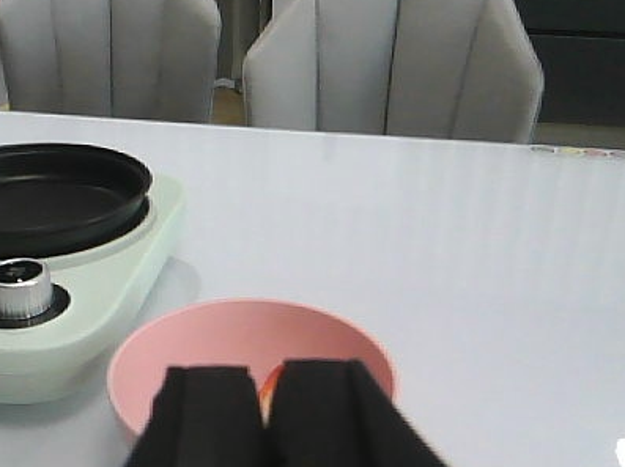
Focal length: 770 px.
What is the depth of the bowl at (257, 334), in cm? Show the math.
Physical size ≈ 13.5 cm
Edges: (107, 378), (373, 338)
Size in the image = √((373 − 107)² + (378 − 338)²) = 269 px
Distance = focal length × physical size / size in the image = 770 × 13.5 / 269 = 38.6 cm
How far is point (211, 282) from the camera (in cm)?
55.9
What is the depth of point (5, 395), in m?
0.383
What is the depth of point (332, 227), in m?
0.659
